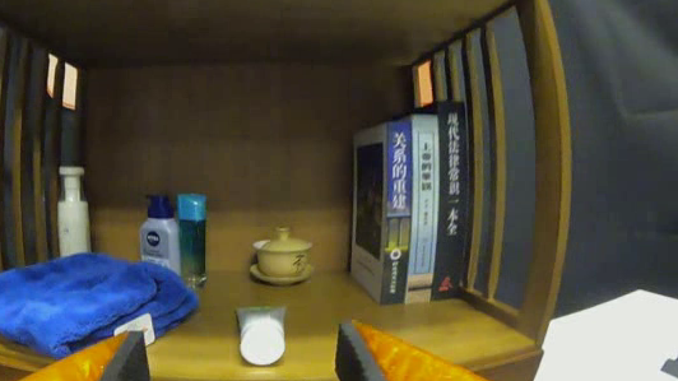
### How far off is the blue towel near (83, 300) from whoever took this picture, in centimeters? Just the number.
30.2

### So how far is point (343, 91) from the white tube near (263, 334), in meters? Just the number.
0.484

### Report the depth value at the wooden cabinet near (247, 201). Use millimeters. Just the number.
665

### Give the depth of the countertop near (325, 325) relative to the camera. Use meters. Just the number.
0.445

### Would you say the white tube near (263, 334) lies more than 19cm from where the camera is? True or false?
True

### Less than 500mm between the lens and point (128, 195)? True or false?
False

